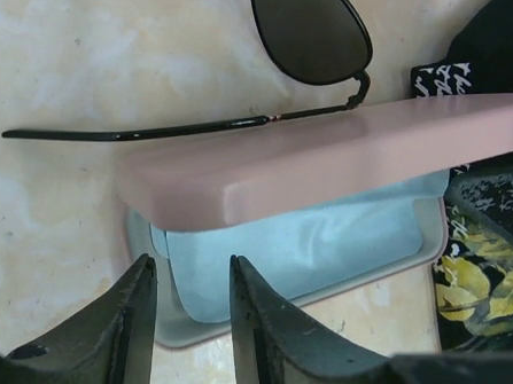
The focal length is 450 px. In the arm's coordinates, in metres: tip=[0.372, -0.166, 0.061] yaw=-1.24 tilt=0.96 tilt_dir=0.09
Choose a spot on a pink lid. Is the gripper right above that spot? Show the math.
Pink lid: pixel (228, 178)
Going straight down, the gripper lands at: (162, 261)
Error right in the picture ≈ -0.004 m
Error up in the picture ≈ 0.026 m
Picture right, in the arm's axes = (cos(yaw), sin(yaw)) = (cos(-1.24), sin(-1.24)) = (0.325, -0.946)
Picture up, in the arm's axes = (-sin(yaw), cos(yaw)) = (0.946, 0.325)
Move = error right · picture right + error up · picture up = -0.004 · (0.325, -0.946) + 0.026 · (0.946, 0.325) = (0.023, 0.012) m
Goal = tip + move = (0.372, -0.166) + (0.023, 0.012) = (0.395, -0.154) m
Distance to move = √(0.023² + 0.012²) = 0.026 m
Lined up (within 0.02 m)? 0.026 ≥ 0.02, so no
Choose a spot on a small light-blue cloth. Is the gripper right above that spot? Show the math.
Small light-blue cloth: pixel (305, 250)
Going straight down, the gripper lands at: (162, 261)
Error right in the picture ≈ 0.069 m
Error up in the picture ≈ 0.004 m
Picture right, in the arm's axes = (cos(yaw), sin(yaw)) = (cos(-1.24), sin(-1.24)) = (0.325, -0.946)
Picture up, in the arm's axes = (-sin(yaw), cos(yaw)) = (0.946, 0.325)
Move = error right · picture right + error up · picture up = 0.069 · (0.325, -0.946) + 0.004 · (0.946, 0.325) = (0.026, -0.064) m
Goal = tip + move = (0.372, -0.166) + (0.026, -0.064) = (0.398, -0.230) m
Distance to move = √(0.026² + (-0.064)²) = 0.069 m
Lined up (within 0.02 m)? 0.069 ≥ 0.02, so no
